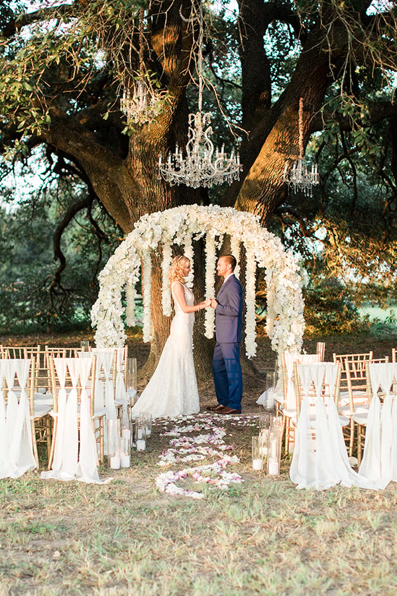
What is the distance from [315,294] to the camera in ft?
57.4

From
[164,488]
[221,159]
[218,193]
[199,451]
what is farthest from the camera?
[218,193]

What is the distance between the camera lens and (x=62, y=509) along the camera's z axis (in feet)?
16.2

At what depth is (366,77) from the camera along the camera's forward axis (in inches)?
438

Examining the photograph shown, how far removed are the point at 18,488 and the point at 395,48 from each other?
6633 mm

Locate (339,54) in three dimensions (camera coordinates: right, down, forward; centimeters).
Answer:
(183, -318, 913)

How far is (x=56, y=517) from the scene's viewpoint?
4.79 metres

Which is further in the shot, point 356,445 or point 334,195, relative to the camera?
point 334,195

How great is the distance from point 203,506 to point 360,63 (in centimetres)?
721

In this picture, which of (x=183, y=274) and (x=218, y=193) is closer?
(x=183, y=274)

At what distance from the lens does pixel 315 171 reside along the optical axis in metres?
9.51

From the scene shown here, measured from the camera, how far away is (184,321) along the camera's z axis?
348 inches

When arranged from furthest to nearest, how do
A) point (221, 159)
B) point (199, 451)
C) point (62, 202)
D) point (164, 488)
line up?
point (62, 202) > point (221, 159) > point (199, 451) > point (164, 488)

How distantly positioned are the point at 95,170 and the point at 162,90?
209 cm

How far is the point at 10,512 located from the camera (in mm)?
4912

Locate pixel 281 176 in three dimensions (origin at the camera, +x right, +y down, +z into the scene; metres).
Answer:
(1.19, -1.76, 10.04)

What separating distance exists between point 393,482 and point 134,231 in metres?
4.57

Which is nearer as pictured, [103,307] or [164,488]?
[164,488]

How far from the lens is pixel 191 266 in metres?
9.35

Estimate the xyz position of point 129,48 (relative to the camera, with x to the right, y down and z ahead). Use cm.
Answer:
(-90, -324, 905)

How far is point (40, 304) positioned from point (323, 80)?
12.5 metres

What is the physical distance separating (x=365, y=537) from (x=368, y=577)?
56 cm

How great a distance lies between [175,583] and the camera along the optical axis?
363 cm
